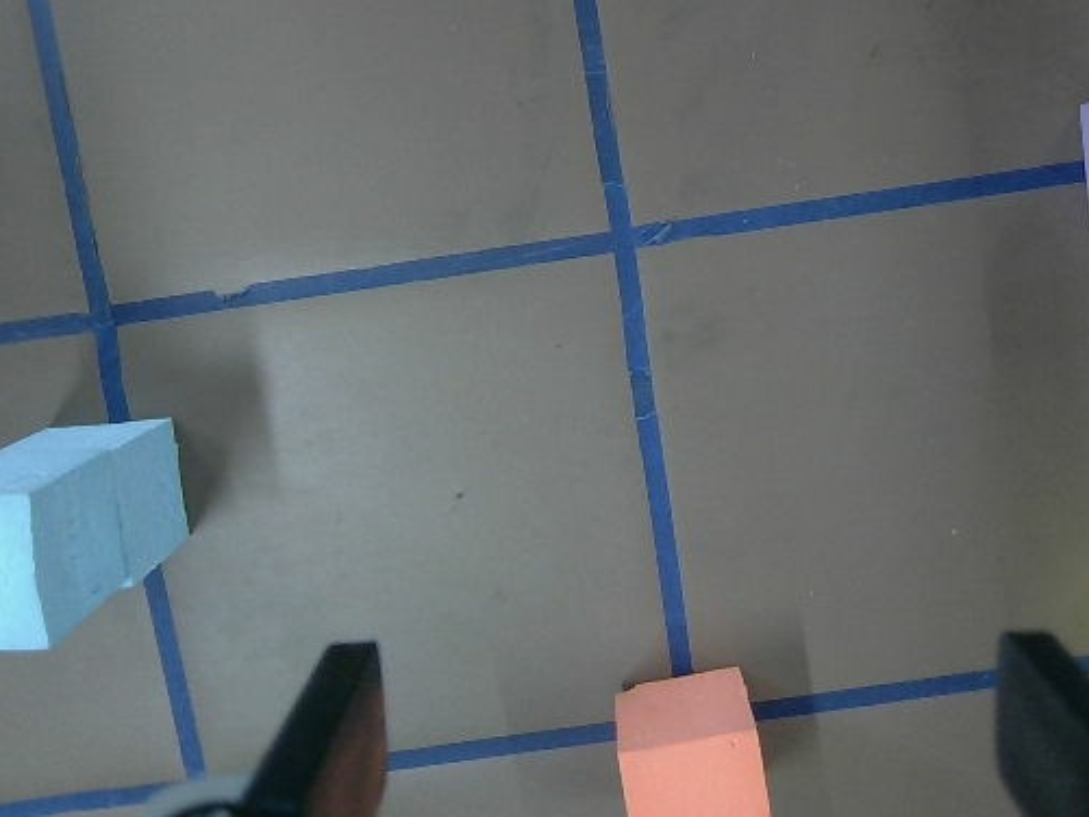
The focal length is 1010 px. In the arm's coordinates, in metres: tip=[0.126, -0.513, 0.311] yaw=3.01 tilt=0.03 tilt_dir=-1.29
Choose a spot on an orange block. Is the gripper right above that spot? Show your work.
Orange block: pixel (687, 739)
Going straight down, the gripper lands at: (645, 374)
Error right in the image ~ 0.016 m
Error up in the image ~ -0.152 m
Image right, in the arm's axes = (cos(yaw), sin(yaw)) = (cos(3.01), sin(3.01)) = (-0.991, 0.131)
Image up, in the arm's axes = (-sin(yaw), cos(yaw)) = (-0.131, -0.991)
Move = error right * image right + error up * image up = 0.016 * (-0.991, 0.131) + (-0.152) * (-0.131, -0.991) = (0.004, 0.153) m
Goal = tip + move = (0.126, -0.513) + (0.004, 0.153) = (0.130, -0.360) m
Length of the move = sqrt(0.004**2 + 0.153**2) = 0.153 m
Lined up (within 0.02 m)? 0.153 >= 0.02, so no
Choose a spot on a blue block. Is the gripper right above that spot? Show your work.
Blue block: pixel (27, 533)
Going straight down, the gripper lands at: (645, 374)
Error right in the image ~ -0.226 m
Error up in the image ~ -0.039 m
Image right, in the arm's axes = (cos(yaw), sin(yaw)) = (cos(3.01), sin(3.01)) = (-0.991, 0.131)
Image up, in the arm's axes = (-sin(yaw), cos(yaw)) = (-0.131, -0.991)
Move = error right * image right + error up * image up = -0.226 * (-0.991, 0.131) + (-0.039) * (-0.131, -0.991) = (0.229, 0.009) m
Goal = tip + move = (0.126, -0.513) + (0.229, 0.009) = (0.355, -0.504) m
Length of the move = sqrt(0.229**2 + 0.009**2) = 0.229 m
Lined up (within 0.02 m)? 0.229 >= 0.02, so no
